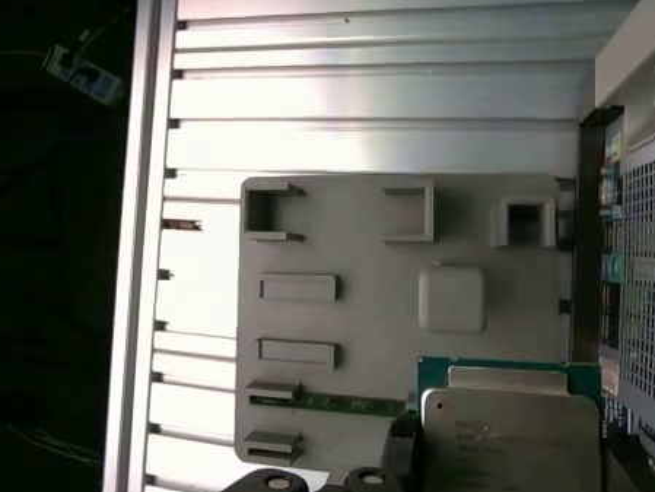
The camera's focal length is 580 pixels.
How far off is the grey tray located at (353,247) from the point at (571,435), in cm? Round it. 20
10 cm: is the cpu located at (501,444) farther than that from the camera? Yes
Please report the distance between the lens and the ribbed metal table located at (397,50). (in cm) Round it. 35
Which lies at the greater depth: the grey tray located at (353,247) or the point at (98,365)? point at (98,365)
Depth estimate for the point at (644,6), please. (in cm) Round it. 24
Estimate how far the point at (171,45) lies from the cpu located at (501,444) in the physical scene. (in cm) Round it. 32
